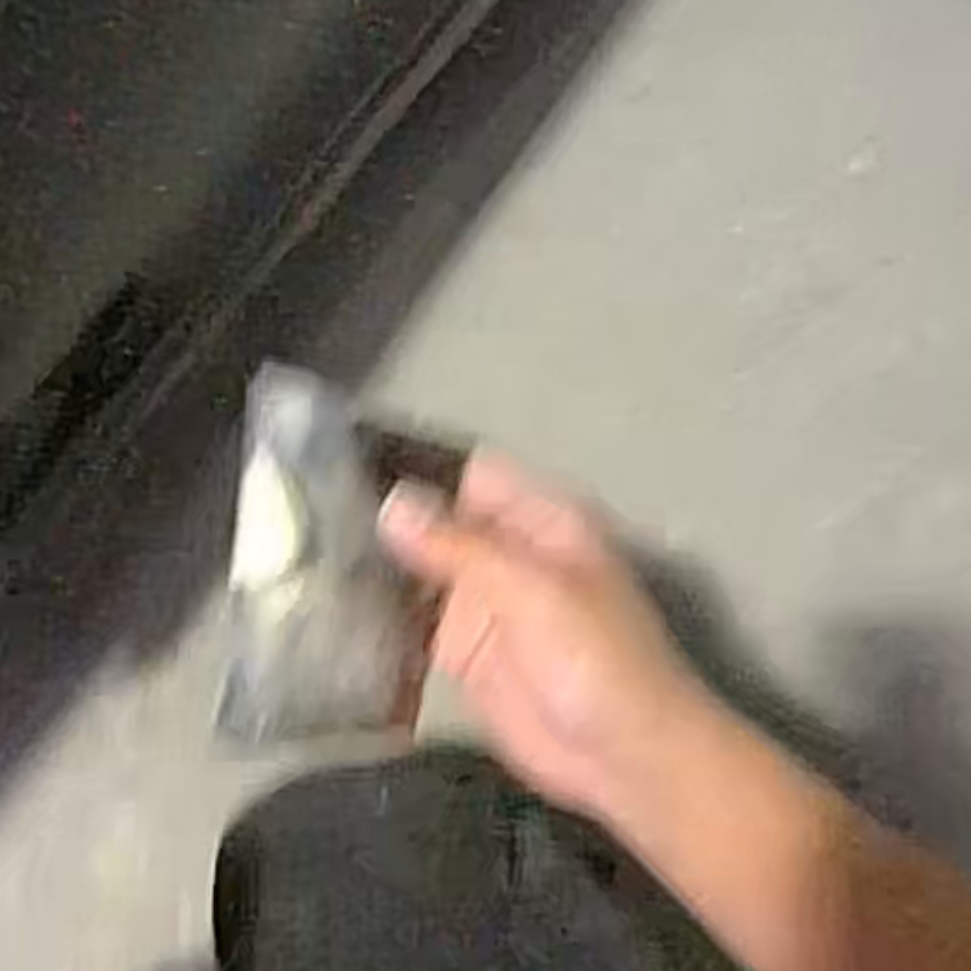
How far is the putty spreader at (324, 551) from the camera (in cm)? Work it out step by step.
Endpoints: (307, 368), (269, 742)
Actual size ≈ 12.6 cm
Apparent size = √((307 - 269)² + (742 - 368)²) = 376 px
Focal length ≈ 1240 px
Depth = focal length · actual size / apparent size = 1240 · 12.6 / 376 = 41.6 cm
